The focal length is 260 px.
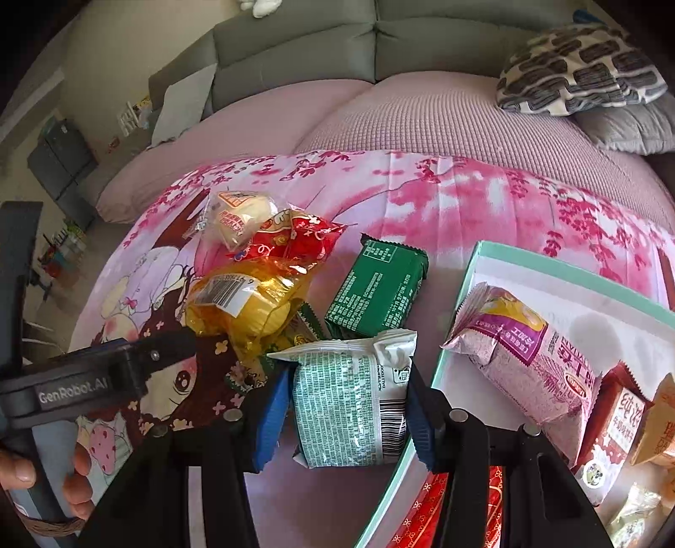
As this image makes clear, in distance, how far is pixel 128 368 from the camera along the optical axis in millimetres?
63

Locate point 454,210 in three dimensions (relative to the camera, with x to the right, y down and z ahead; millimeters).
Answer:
(92, -71, 190)

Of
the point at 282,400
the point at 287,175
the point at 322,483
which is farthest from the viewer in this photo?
the point at 287,175

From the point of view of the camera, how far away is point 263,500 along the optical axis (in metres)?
0.116

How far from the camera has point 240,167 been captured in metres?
0.325

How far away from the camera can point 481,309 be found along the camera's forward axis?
0.377ft

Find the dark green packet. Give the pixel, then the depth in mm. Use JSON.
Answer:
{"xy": [377, 290], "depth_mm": 144}

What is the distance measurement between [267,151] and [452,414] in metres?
0.473

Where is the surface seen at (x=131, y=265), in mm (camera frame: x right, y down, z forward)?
(-282, -43, 261)

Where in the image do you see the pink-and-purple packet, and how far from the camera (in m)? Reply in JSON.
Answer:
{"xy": [523, 362], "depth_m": 0.088}

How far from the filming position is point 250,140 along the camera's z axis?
433 millimetres

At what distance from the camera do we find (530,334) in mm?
94

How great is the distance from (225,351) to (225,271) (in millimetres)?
65

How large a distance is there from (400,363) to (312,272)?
3.03 inches

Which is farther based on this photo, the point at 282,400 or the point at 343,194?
the point at 343,194

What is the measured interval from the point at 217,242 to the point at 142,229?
0.206m

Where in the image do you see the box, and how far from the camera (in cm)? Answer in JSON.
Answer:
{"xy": [472, 269], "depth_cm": 13.1}

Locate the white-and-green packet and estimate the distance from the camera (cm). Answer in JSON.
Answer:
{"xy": [349, 404], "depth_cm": 10.1}

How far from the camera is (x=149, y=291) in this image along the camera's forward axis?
22.4 cm

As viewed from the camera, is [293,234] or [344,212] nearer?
[293,234]

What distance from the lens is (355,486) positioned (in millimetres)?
113
